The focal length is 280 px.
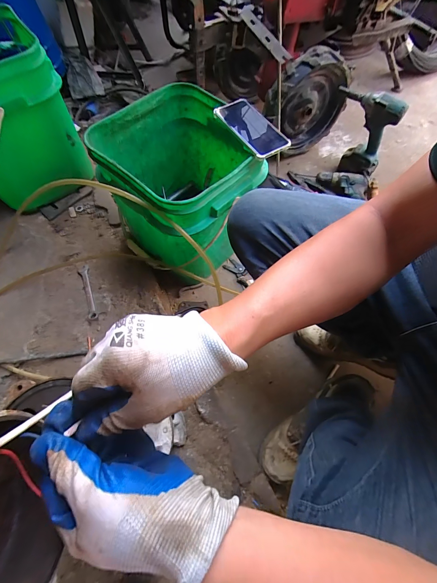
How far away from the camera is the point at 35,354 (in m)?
0.647

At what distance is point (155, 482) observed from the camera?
0.649 feet

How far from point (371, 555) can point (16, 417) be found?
0.950 feet

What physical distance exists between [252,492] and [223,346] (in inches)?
18.72

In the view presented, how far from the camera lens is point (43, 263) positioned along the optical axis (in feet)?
2.501

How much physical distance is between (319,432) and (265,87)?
1092 millimetres

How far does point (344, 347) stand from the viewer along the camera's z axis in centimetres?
56.2

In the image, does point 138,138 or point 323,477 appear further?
point 138,138

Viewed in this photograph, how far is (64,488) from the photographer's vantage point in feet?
0.624

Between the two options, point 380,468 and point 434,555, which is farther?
point 380,468

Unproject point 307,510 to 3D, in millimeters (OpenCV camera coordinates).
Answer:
(88, 216, 280)

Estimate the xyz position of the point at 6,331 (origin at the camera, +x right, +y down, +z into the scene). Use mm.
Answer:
(-506, 96, 678)

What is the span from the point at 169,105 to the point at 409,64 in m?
1.177

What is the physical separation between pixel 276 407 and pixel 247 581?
1.585ft

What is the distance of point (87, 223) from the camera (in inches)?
32.97

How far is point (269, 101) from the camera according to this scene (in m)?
0.834

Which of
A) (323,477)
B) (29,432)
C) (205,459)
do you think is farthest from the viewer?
(205,459)

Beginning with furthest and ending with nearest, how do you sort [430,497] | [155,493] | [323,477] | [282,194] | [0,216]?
[0,216]
[282,194]
[323,477]
[430,497]
[155,493]

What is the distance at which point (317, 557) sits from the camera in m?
0.190

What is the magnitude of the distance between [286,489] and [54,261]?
0.785m

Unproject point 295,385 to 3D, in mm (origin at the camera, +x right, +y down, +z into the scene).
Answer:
(181, 220, 667)

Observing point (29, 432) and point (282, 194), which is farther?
point (282, 194)

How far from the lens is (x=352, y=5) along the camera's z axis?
80.0 cm
